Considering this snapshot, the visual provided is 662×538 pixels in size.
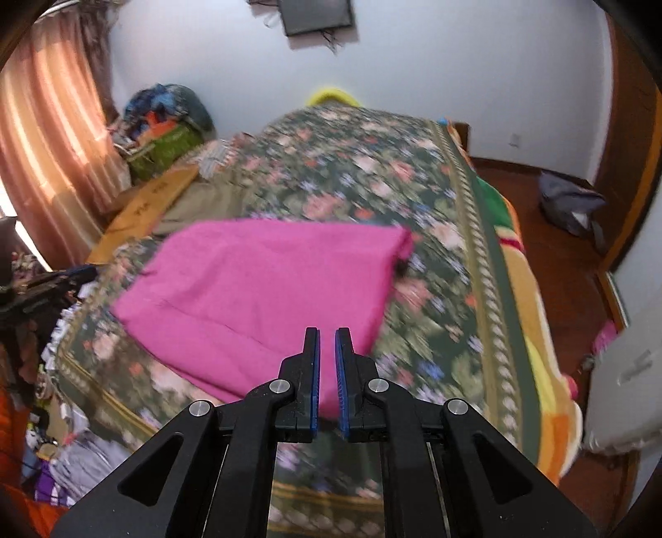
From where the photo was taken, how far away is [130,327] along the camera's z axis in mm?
207

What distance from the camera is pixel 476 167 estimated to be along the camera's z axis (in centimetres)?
143.5

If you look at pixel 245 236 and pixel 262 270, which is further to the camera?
pixel 245 236

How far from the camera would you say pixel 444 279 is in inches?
11.37

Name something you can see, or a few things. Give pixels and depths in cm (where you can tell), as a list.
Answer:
- grey bag (571, 207)
- pants (269, 282): 25.2 cm

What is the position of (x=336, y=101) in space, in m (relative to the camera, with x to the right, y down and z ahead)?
(0.081, -1.065, 1.316)

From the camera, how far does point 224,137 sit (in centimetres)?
161.7

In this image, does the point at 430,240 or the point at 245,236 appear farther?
the point at 430,240

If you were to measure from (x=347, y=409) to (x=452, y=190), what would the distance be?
1.438ft

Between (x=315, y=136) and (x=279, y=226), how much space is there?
443 millimetres

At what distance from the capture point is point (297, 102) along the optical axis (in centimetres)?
136.4

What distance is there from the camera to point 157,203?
2.459 feet

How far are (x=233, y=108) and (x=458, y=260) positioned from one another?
1.783m

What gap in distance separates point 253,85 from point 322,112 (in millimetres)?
995

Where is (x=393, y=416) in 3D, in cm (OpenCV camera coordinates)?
(2.0, 4.1, 6.3)

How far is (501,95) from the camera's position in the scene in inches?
39.42

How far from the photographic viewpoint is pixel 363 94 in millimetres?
1271

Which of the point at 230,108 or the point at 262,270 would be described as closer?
the point at 262,270
